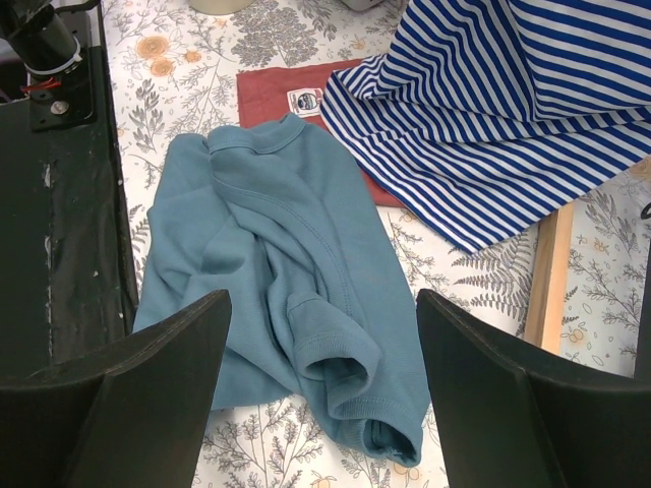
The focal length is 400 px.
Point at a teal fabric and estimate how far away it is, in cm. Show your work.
Pixel: (262, 214)
Opposite edges: (264, 402), (342, 146)
Span in the image = √((342 − 264)² + (402 − 146)²) = 268 px
Real span ≈ 24.3 cm
Distance = focal length × real span / span in the image = 400 × 24.3 / 268 = 36.3 cm
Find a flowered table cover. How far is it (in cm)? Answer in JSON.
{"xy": [177, 58], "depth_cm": 48.5}
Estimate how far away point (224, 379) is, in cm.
29.0
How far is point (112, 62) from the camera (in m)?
0.483
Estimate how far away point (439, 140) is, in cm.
38.5
